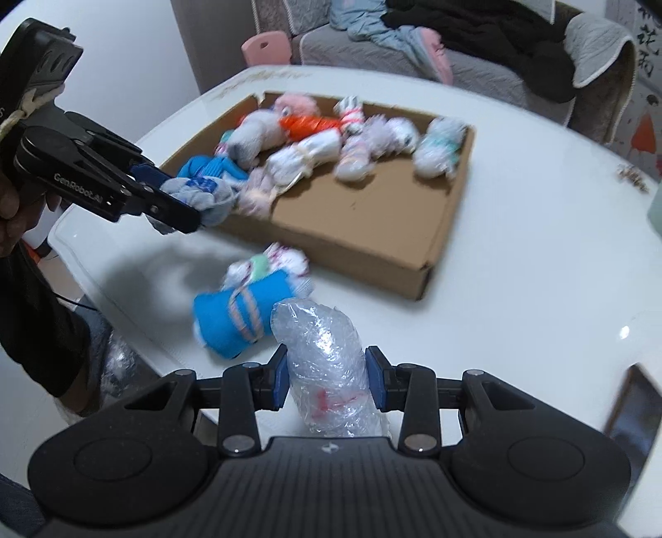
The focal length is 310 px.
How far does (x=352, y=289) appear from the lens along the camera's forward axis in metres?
0.246

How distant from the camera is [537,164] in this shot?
0.300m

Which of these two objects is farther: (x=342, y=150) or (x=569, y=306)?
(x=342, y=150)

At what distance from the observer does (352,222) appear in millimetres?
272

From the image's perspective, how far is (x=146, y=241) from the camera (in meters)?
0.298

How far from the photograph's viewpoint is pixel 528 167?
29.9cm

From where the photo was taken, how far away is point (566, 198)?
0.271 meters

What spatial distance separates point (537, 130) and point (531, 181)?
0.135 meters

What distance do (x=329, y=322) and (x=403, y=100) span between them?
1.307 ft

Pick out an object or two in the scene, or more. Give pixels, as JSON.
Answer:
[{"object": "cord", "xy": [244, 314]}]

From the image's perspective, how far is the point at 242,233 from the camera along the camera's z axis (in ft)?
0.884

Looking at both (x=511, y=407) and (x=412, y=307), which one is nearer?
(x=511, y=407)

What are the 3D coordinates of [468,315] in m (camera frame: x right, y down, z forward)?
(0.103, 0.024, 0.224)

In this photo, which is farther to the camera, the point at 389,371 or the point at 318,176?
the point at 318,176

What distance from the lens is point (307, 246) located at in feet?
0.782

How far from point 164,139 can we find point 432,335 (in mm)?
511

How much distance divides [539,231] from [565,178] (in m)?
0.121

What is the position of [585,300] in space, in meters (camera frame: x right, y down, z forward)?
(0.231, 0.014, 0.215)
